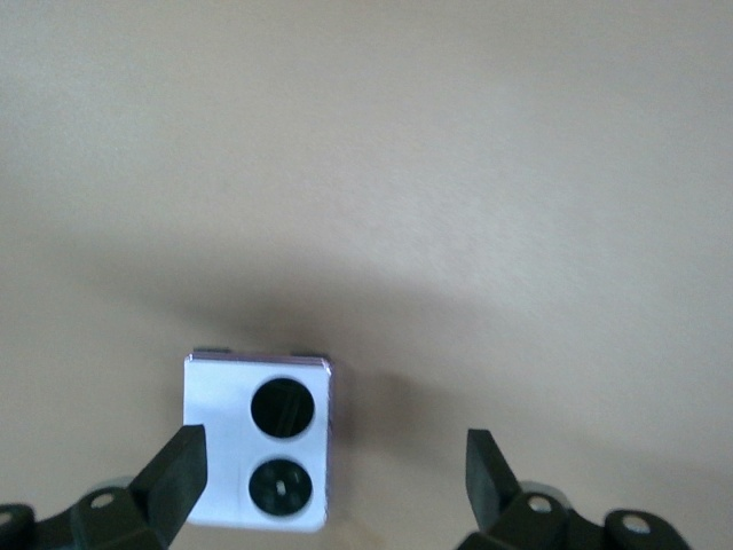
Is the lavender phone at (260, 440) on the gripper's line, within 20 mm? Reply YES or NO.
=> NO
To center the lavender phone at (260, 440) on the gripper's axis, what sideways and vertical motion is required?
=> The alignment correction needed for the lavender phone at (260, 440) in the gripper's own frame is 43 mm to the left and 28 mm down.
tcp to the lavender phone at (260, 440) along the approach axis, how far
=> Depth-wise, along the approach, the lavender phone at (260, 440) lies in front of the fingers by 53 mm.
